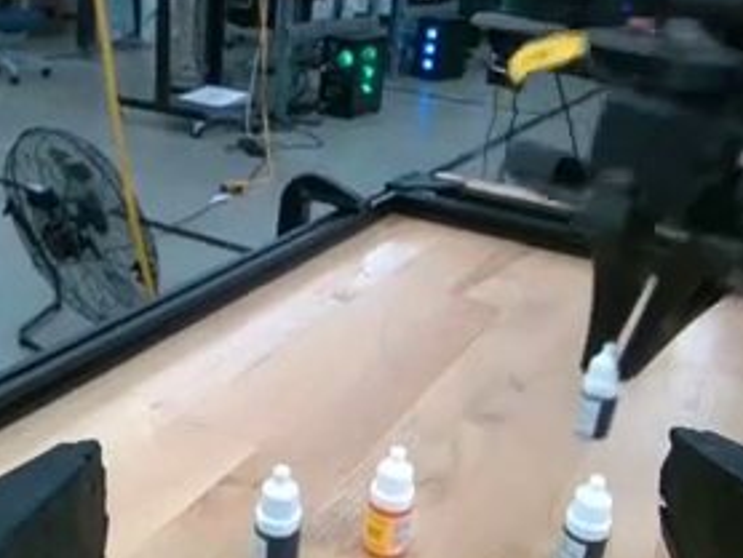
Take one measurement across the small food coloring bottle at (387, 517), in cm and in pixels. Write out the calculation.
Real size ≈ 4.7 cm
Endpoints: (385, 556), (393, 447)
Size in pixels = sqrt((393 - 385)^2 + (556 - 447)^2) = 109 px
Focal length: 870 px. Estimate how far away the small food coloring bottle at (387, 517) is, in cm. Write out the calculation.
Distance = focal length * real size / size in pixels = 870 * 4.7 / 109 = 37.5 cm
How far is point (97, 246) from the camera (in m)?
2.100
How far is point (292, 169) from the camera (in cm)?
325.0
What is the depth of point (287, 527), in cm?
34.2
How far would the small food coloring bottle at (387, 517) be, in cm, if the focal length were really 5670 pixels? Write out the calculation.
Distance = focal length * real size / size in pixels = 5670 * 4.7 / 109 = 244.5 cm
